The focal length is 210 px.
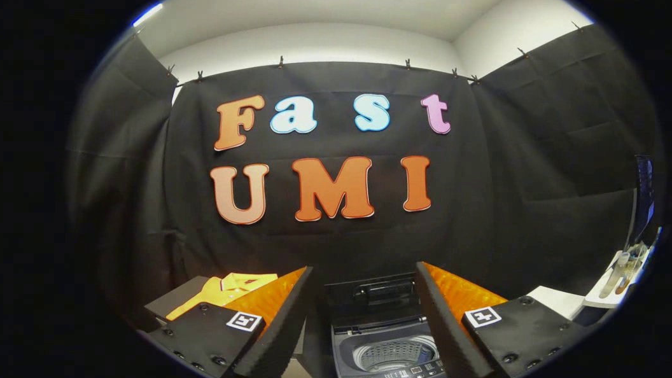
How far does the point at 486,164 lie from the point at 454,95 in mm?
588

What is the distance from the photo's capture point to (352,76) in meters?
1.071

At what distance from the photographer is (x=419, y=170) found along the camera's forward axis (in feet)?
3.354

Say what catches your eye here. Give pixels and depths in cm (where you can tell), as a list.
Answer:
- small grey top-loading washing machine [391, 355]
- dark screen [643, 203]
- folded yellow garment [223, 291]: 44.6 cm

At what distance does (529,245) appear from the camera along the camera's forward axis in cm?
70.4

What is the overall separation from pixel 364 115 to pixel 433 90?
563mm

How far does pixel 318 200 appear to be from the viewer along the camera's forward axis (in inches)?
38.50

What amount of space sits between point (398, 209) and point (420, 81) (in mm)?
979

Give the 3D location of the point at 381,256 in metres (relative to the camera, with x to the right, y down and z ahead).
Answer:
(0.224, 0.401, 0.989)

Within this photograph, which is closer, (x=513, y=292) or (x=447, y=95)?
(x=513, y=292)

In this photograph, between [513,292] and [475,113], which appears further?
[475,113]

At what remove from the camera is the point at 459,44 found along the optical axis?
137.3cm

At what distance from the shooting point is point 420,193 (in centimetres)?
101.7

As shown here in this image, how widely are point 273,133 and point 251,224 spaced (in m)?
0.534

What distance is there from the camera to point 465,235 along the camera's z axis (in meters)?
1.011

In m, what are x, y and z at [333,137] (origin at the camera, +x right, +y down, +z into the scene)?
(-0.019, -0.301, 1.016)

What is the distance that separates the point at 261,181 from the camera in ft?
3.173
